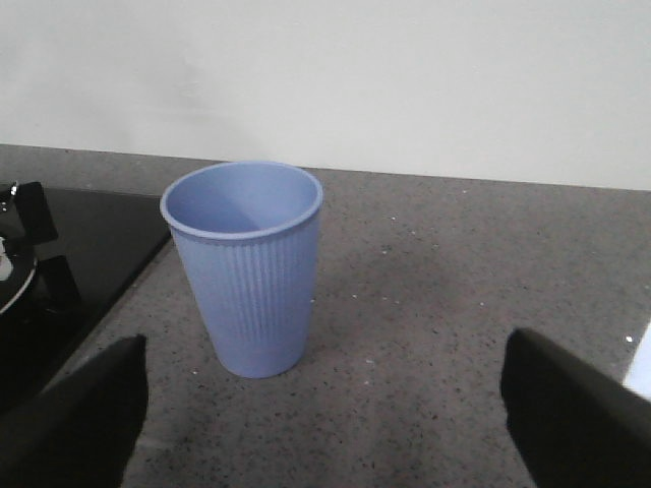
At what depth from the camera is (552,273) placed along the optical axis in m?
0.374

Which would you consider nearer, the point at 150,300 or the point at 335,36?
the point at 150,300

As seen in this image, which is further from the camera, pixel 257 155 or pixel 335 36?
pixel 257 155

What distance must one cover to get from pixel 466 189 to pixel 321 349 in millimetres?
250

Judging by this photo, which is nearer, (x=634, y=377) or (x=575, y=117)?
(x=634, y=377)

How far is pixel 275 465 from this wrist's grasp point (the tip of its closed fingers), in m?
0.153

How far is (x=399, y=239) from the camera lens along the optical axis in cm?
41.5

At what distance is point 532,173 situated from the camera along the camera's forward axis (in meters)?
0.507

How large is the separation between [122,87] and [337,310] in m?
0.360

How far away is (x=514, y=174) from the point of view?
51.1 centimetres

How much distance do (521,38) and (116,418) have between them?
0.461 metres

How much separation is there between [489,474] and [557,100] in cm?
44.6

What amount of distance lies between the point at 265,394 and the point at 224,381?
27mm

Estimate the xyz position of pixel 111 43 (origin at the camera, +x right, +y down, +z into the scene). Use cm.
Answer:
(-22.0, -19.2, 50.7)

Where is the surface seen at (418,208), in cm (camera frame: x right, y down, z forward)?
(8.2, -2.3, 45.7)

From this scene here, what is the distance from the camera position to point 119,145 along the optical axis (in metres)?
0.571

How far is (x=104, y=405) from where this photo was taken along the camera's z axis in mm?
81

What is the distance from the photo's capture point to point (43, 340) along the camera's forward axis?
0.313 meters

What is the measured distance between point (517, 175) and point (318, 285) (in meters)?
0.266

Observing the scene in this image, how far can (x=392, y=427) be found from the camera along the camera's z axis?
0.262 m

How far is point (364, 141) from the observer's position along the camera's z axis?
0.519 meters

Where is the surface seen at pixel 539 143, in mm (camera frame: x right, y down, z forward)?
(205, -88, 489)

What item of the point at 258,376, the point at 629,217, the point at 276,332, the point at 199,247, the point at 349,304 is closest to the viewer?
the point at 199,247

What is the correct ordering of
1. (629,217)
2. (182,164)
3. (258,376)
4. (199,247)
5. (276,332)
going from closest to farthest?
(199,247) < (276,332) < (258,376) < (629,217) < (182,164)

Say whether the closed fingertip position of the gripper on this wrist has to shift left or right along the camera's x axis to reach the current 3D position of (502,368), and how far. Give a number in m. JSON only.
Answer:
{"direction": "right", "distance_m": 0.031}

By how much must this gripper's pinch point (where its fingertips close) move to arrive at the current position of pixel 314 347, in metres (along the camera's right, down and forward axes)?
(-0.010, 0.039, 0.193)

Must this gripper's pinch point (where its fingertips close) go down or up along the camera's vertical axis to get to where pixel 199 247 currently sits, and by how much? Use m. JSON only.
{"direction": "up", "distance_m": 0.025}
